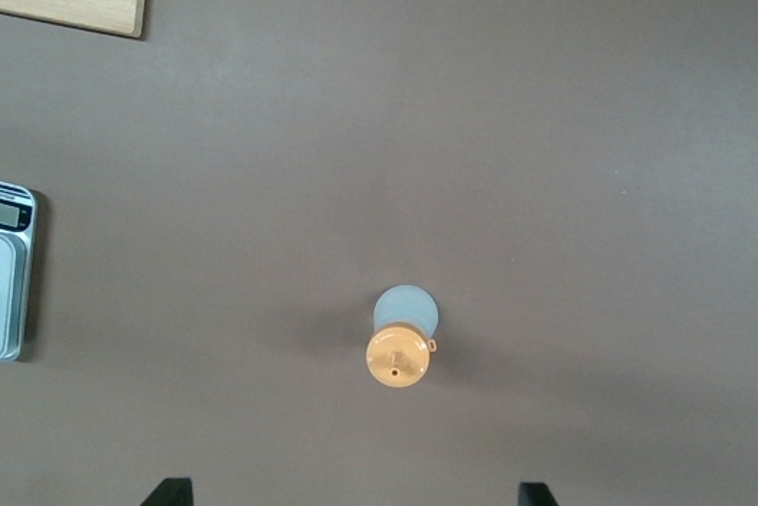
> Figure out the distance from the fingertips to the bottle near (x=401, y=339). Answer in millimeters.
300
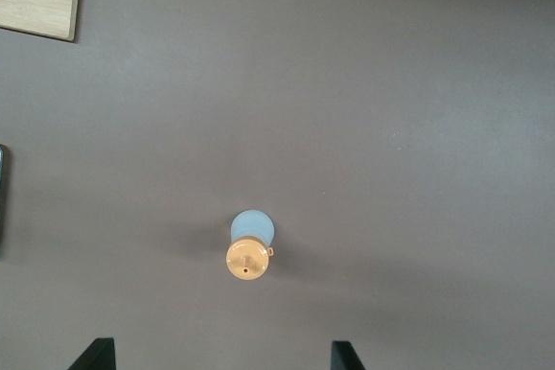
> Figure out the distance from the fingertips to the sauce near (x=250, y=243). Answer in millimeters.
294
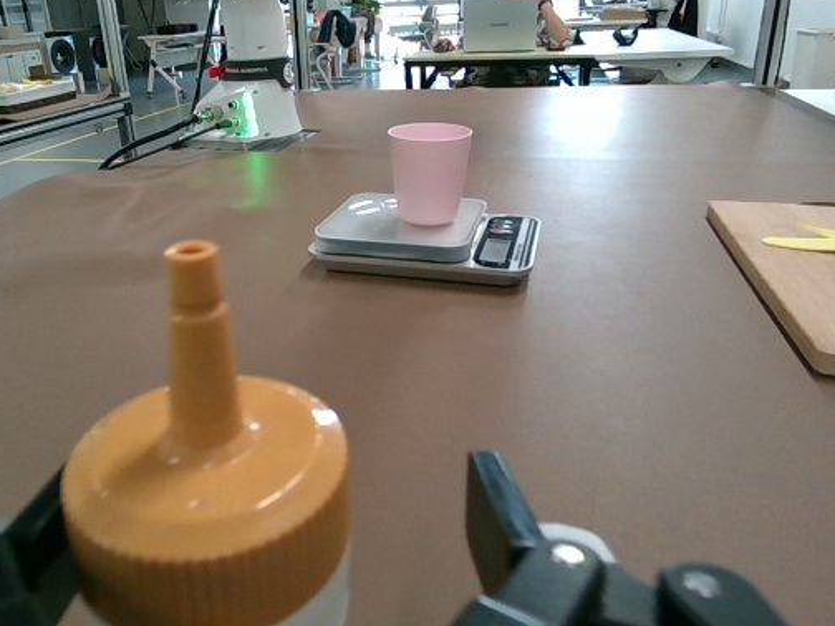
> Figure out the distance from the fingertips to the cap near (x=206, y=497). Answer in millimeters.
58
